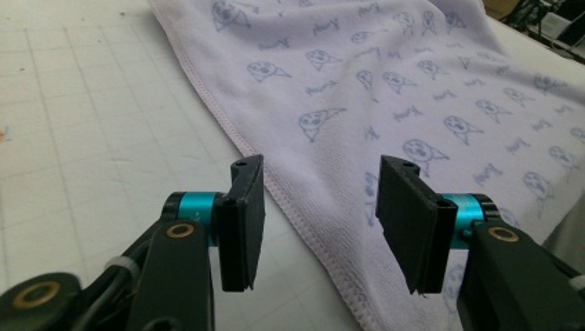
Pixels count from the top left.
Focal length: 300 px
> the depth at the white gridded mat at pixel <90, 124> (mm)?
144 mm.
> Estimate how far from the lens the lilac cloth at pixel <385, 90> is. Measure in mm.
Around 229 mm.
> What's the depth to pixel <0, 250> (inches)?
Looks like 4 in.
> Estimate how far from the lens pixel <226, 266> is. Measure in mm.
Maybe 72 mm.
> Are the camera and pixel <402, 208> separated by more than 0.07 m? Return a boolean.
true
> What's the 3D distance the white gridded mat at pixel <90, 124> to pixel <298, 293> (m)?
My estimate is 0.12 m.
